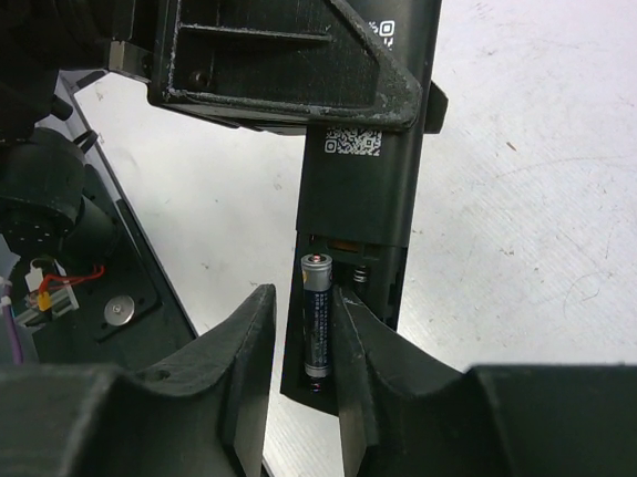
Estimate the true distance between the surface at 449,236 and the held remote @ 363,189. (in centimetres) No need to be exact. 28
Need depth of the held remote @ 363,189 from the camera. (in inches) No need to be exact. 5
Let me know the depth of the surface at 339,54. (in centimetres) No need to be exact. 13
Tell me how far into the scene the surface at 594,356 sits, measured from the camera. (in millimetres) 334
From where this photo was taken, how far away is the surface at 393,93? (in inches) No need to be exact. 5
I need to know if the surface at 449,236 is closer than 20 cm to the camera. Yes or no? no
